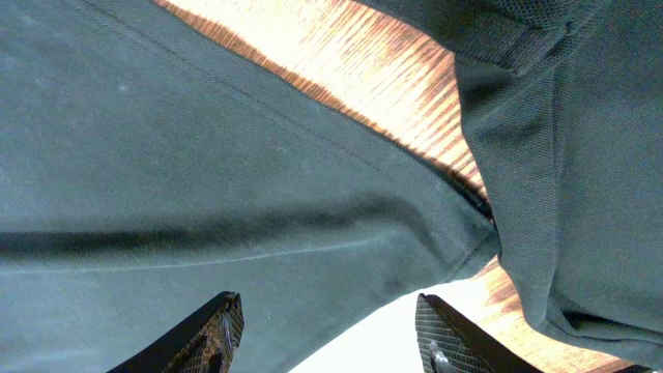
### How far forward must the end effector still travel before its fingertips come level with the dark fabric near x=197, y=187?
9.1 cm along the approach axis.

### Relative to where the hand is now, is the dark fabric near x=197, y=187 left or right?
Left, judging by the image.

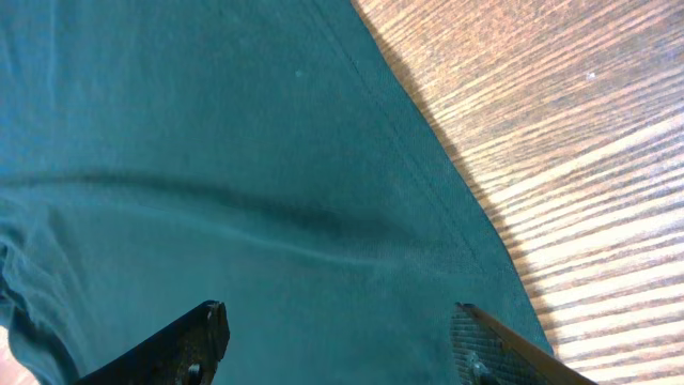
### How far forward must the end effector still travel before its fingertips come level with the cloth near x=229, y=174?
13.8 cm along the approach axis.

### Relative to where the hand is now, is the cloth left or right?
Left, judging by the image.

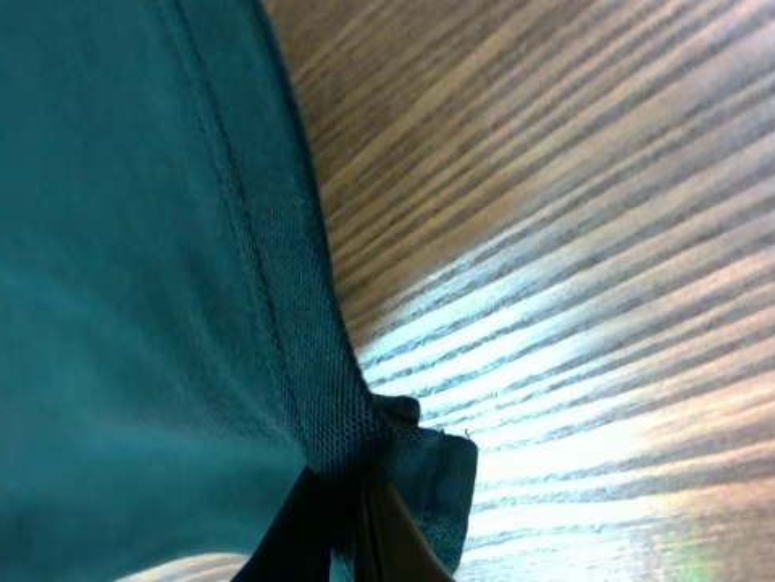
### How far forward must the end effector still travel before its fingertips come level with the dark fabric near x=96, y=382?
12.7 cm along the approach axis.

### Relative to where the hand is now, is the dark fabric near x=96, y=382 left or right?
Left, judging by the image.

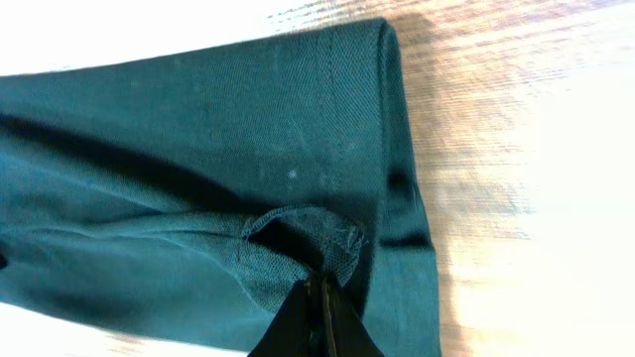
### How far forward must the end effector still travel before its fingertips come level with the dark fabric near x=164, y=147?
6.9 cm along the approach axis.

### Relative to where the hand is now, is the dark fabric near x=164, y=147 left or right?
Left, judging by the image.

